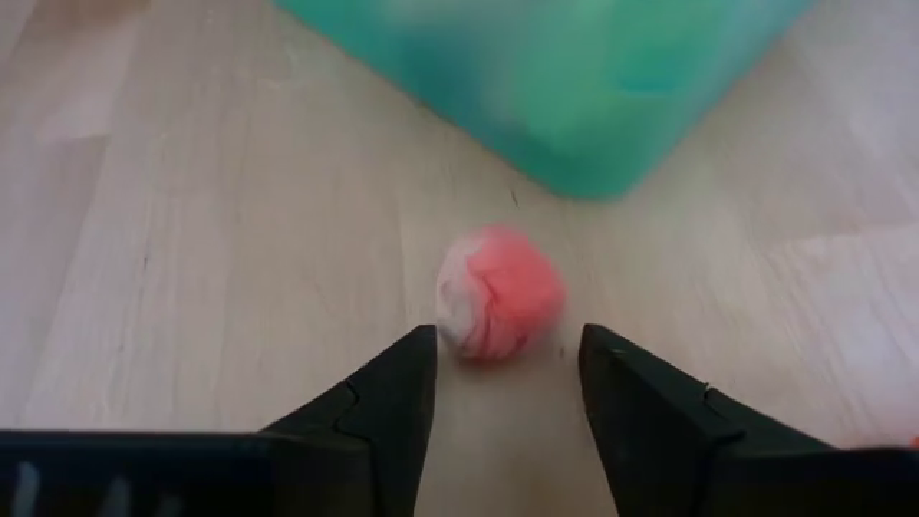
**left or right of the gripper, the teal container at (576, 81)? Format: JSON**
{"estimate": "right"}

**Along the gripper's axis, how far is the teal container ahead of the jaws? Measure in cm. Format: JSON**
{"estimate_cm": 0.6}

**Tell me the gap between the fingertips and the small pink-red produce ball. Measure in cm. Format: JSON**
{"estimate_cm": 1.9}

